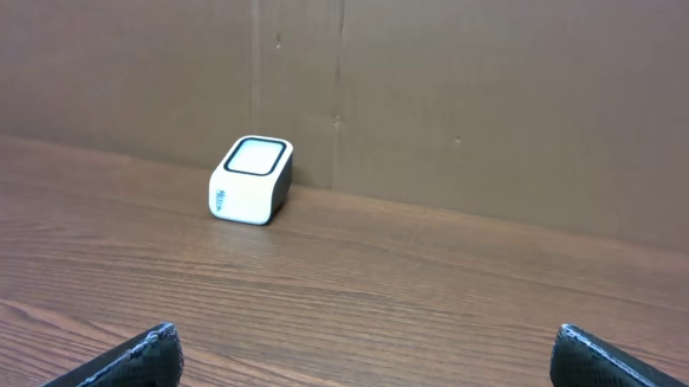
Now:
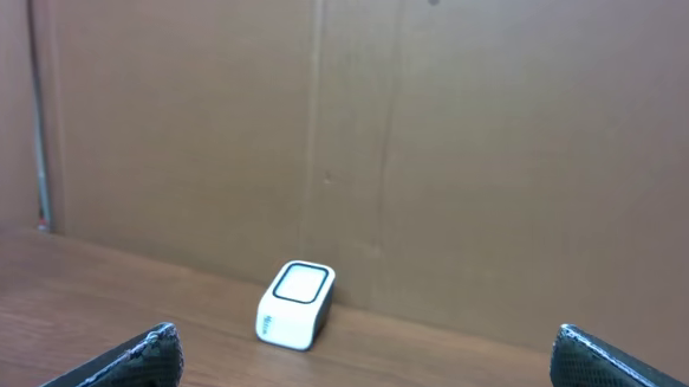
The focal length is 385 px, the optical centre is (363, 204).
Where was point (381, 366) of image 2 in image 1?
[345, 235]
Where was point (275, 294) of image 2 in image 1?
[227, 167]
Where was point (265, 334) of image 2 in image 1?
[219, 210]
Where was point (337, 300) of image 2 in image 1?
[297, 180]
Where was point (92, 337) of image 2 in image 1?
[20, 222]
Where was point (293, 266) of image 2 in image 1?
[246, 141]
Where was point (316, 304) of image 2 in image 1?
[273, 176]
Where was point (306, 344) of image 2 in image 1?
[265, 219]
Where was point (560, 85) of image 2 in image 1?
out of view
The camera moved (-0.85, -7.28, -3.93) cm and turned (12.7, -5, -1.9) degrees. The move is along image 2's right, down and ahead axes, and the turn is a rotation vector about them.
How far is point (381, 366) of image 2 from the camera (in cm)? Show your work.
In image 1: (345, 235)
Lens distortion: small
Without the rotation = (345, 235) rotated by (-12.7, 5, 1.9) degrees = (376, 324)
Disparity in y = 324 - 366 = -42 px
Pixels from centre = 324 - 204 = 120 px
Depth = (focal length × move down - pixels from centre × move ahead) / disparity = (385 × (-7.28) - 120 × (-3.93)) / (-42) = (-2802.8 - (-471.6)) / (-42) = -2331.2 / (-42) = 55.5 cm
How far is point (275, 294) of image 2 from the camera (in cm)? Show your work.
In image 1: (227, 167)
Lens distortion: small
Without the rotation = (227, 167) rotated by (-12.7, 5, 1.9) degrees = (263, 249)
Disparity in y = 249 - 294 = -45 px
Pixels from centre = 249 - 204 = 45 px
Depth = (focal length × move down - pixels from centre × move ahead) / disparity = (385 × (-7.28) - 45 × (-3.93)) / (-45) = (-2802.8 - (-176.85)) / (-45) = -2625.95 / (-45) = 58.4 cm
